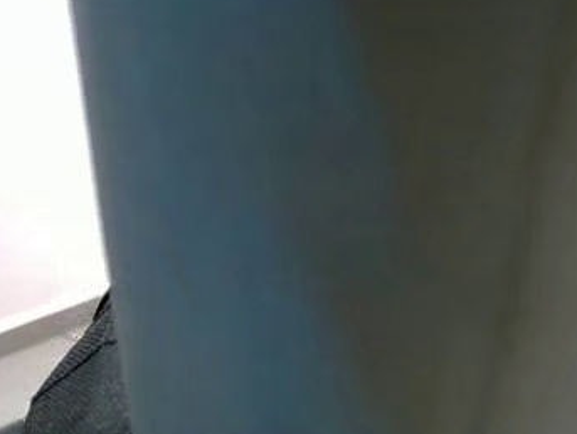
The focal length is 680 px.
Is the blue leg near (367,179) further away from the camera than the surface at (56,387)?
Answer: No.
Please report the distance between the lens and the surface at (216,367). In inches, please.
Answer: Looks like 2.2 in.
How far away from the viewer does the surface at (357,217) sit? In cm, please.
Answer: I'd estimate 4.8 cm.
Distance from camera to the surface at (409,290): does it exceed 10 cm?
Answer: No.
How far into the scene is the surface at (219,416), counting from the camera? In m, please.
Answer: The depth is 0.059 m.
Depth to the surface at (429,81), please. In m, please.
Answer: I'd say 0.045 m.
